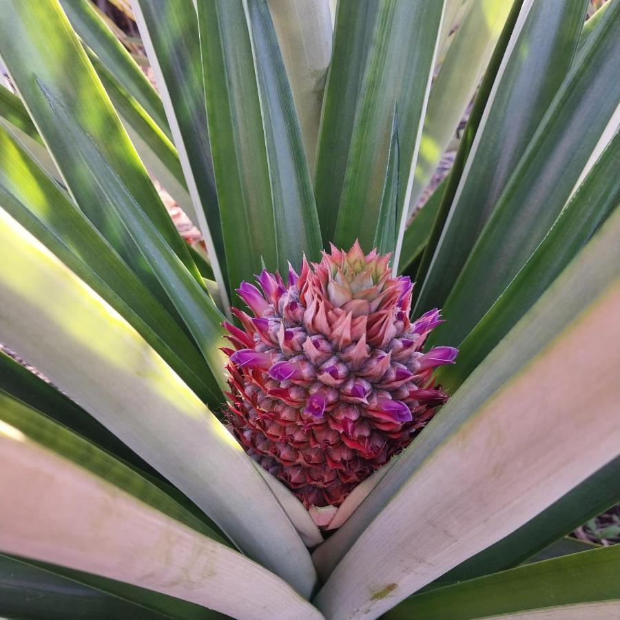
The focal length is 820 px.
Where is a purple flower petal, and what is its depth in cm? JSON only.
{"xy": [251, 359], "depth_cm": 33.0}
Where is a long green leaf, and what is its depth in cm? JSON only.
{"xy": [153, 250], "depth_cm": 34.8}
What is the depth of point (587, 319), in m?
0.21
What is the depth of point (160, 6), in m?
0.42
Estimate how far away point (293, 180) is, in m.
0.37
